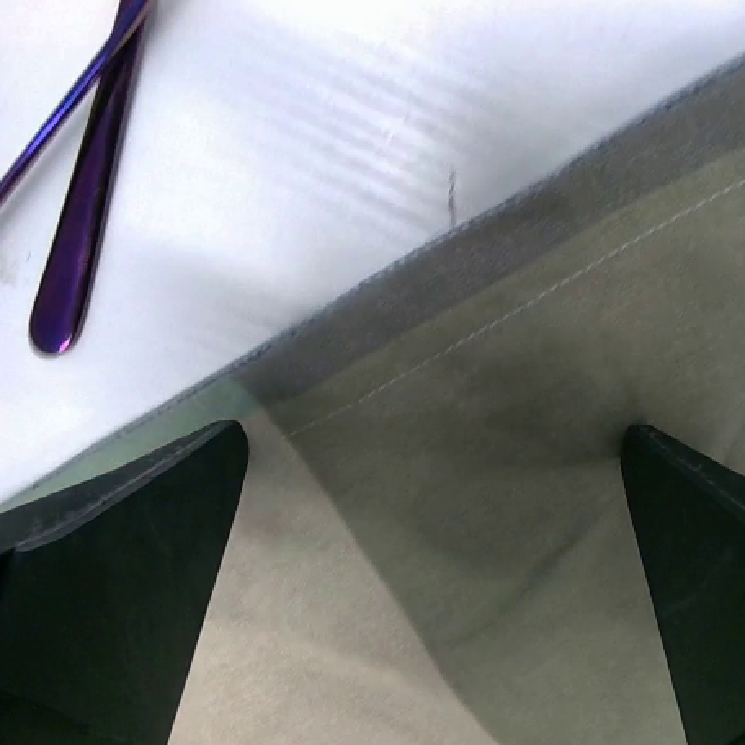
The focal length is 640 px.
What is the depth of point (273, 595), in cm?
16.4
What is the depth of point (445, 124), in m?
0.133
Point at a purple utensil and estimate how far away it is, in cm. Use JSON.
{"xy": [59, 311], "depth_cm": 14.9}
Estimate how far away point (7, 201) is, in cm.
14.5
